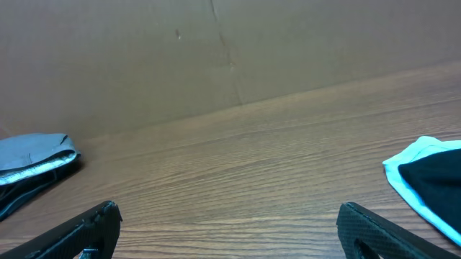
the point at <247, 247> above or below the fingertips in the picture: below
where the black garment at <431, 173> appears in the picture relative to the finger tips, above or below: above
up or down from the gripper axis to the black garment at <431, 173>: down
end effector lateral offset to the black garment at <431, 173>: right by 22.9 cm
